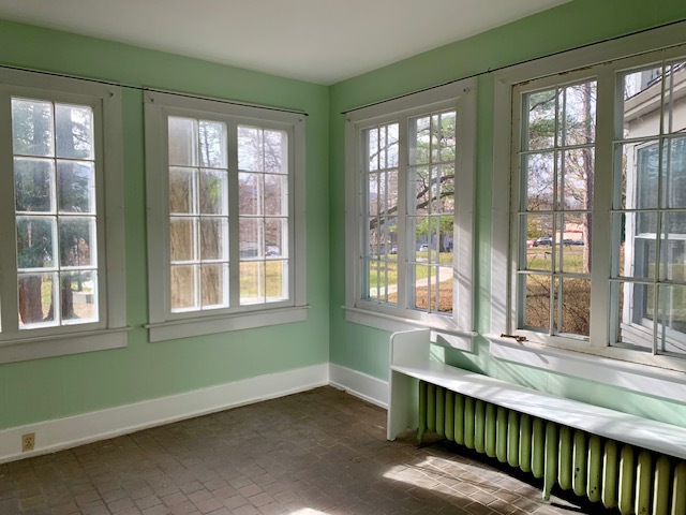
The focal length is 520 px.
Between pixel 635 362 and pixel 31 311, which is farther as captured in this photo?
pixel 31 311

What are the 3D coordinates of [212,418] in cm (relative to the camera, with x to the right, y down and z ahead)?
(-112, 139, 445)

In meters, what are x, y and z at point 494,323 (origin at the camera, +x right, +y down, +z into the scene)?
(1.10, 0.48, 3.74)

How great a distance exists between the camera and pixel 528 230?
11.8 ft

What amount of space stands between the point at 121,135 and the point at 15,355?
1.79 metres

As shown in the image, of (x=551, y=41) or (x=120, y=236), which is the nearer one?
(x=551, y=41)

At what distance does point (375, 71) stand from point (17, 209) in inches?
123

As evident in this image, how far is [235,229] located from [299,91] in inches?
60.5

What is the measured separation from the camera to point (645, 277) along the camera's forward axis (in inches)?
118

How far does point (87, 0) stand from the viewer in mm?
3248

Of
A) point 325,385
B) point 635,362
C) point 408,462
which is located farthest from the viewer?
point 325,385

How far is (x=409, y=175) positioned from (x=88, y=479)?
3.30 metres

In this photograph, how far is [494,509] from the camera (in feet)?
9.94

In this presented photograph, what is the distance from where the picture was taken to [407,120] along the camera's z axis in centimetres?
443

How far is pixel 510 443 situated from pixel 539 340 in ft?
2.30

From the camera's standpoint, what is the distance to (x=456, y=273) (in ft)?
13.2

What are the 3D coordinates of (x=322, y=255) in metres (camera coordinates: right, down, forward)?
(-0.22, -0.02, 5.32)

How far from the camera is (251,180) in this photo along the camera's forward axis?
4793mm

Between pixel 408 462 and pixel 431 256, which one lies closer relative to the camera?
pixel 408 462

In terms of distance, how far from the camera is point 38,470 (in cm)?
353

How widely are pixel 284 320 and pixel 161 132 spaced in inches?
80.8

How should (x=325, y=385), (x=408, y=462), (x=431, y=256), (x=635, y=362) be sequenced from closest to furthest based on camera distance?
(x=635, y=362) → (x=408, y=462) → (x=431, y=256) → (x=325, y=385)

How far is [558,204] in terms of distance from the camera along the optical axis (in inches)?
134
